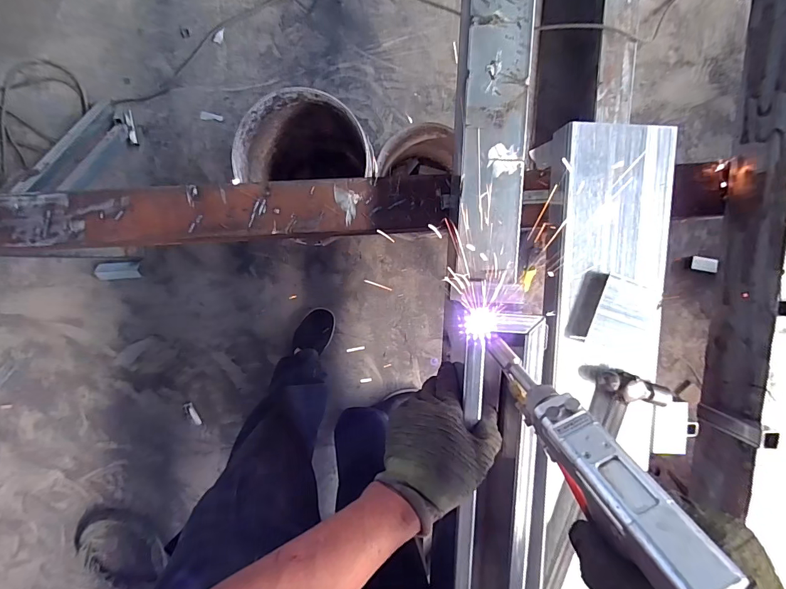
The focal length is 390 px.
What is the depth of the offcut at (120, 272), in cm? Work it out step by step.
Edges: (93, 272), (139, 269)
True size: about 14.1 cm
Size in pixels = sqrt((139 - 93)^2 + (272 - 269)^2) = 46 px
Distance from the camera = focal length * true size / size in pixels = 390 * 14.1 / 46 = 119.5 cm
